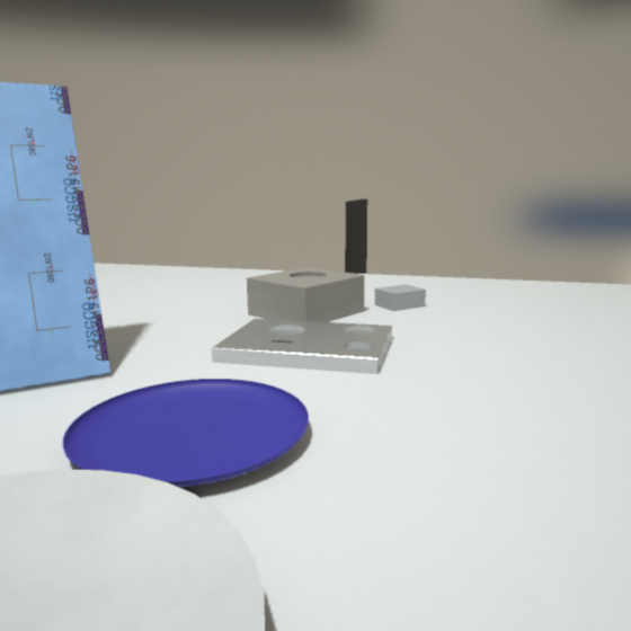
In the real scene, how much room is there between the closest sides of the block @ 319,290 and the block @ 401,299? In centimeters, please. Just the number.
2.8

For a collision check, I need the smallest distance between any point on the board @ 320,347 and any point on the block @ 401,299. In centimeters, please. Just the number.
10.9

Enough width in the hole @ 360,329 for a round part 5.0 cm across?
nope

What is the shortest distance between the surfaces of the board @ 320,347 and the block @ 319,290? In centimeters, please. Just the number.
1.8

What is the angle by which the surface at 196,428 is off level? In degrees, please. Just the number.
0

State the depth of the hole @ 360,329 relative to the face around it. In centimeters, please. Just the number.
0.4

